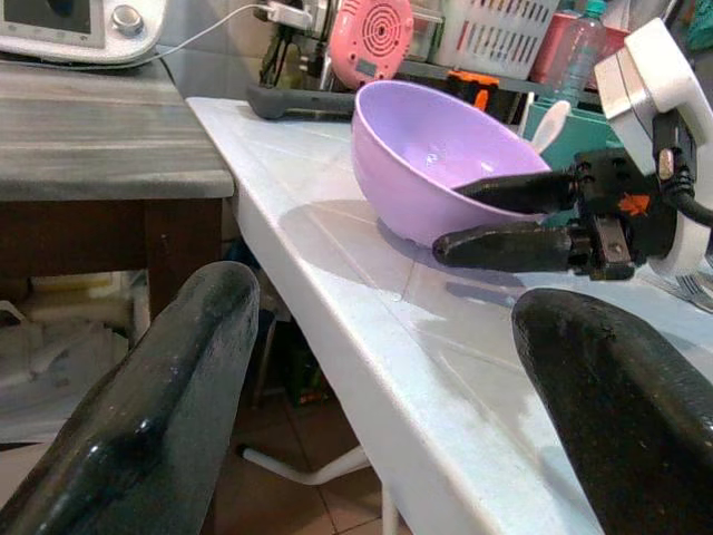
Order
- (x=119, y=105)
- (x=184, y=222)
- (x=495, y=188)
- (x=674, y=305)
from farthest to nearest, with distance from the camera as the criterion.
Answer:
1. (x=119, y=105)
2. (x=184, y=222)
3. (x=674, y=305)
4. (x=495, y=188)

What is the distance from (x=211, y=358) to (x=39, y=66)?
27.52 inches

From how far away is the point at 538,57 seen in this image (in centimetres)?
86.3

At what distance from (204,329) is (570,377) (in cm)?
6.4

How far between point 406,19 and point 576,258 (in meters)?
0.586

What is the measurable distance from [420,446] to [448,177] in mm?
211

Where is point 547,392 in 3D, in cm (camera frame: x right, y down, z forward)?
(3.7, 2.5, 8.9)

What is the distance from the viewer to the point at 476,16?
2.478ft

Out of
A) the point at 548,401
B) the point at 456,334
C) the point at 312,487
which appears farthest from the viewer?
the point at 312,487

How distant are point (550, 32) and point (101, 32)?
75.0cm

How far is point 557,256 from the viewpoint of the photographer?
0.208 m

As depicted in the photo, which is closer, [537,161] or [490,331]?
[490,331]

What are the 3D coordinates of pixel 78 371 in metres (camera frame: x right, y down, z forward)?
(-0.467, 0.175, 0.741)

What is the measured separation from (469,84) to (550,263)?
569mm

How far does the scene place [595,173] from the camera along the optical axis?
21.2 cm

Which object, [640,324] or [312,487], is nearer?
[640,324]

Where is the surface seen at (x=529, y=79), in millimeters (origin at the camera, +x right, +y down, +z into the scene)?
(335, -367, 880)

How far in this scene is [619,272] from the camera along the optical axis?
193 millimetres

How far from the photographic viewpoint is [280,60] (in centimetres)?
84.9

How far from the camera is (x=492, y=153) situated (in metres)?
0.325

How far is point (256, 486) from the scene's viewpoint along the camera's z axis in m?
0.891

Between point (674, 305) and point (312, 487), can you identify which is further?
point (312, 487)

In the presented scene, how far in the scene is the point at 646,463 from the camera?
0.207 ft
